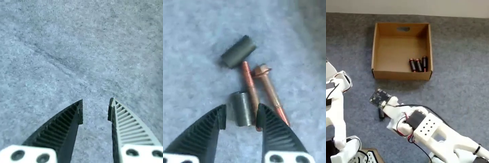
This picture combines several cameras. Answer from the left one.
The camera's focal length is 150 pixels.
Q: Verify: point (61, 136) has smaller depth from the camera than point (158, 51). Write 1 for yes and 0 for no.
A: 1
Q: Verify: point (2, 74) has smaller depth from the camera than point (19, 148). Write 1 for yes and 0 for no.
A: 0
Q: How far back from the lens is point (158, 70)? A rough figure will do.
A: 7 inches
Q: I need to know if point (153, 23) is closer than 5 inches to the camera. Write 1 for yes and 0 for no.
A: 0
